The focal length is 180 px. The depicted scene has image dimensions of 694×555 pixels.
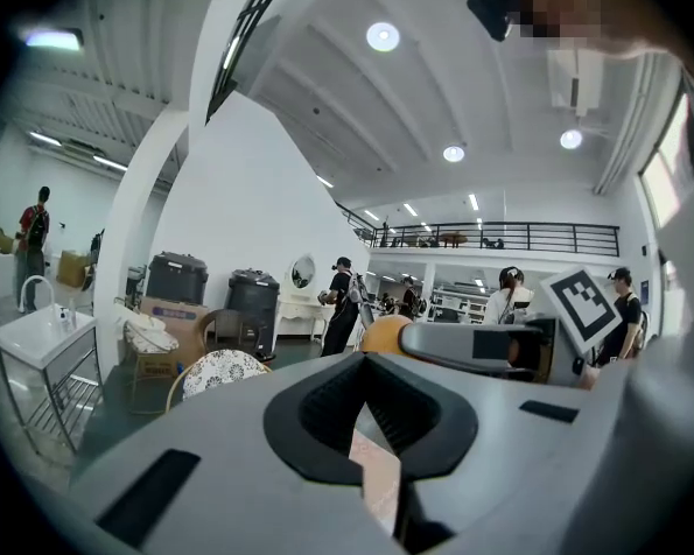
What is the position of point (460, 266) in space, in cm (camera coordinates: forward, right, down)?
(426.1, 308.6, -28.0)

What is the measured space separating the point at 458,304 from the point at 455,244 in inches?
79.32

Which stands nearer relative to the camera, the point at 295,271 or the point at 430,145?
the point at 295,271

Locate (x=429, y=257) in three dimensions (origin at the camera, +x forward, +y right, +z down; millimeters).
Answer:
(4747, 2394, -581)

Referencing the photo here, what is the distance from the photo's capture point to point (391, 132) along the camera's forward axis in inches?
172.71

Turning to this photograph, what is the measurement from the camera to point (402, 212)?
789.2 cm

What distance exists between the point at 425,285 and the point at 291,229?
384.1 centimetres

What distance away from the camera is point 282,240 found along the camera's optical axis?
2.640 m

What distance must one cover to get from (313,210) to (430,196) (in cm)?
522.8

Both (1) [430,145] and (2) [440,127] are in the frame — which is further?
(1) [430,145]

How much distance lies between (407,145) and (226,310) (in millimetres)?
6460

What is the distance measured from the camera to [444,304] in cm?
435.5

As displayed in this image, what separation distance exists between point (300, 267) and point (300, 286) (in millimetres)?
317

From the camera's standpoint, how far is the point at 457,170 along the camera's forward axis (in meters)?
4.782

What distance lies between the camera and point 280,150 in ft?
7.722

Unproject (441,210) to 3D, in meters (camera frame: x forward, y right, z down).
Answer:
(6.902, 4.206, -2.992)

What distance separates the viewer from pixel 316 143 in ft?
17.534

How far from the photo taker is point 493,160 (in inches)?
146.79

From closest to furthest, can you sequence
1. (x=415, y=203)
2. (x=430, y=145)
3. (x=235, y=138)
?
(x=235, y=138)
(x=430, y=145)
(x=415, y=203)

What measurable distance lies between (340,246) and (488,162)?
5462 mm

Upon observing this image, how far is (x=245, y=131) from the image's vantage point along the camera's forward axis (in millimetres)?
1918

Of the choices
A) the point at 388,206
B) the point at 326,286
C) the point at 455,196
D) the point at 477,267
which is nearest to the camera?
the point at 326,286

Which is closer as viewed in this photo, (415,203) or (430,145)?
(430,145)
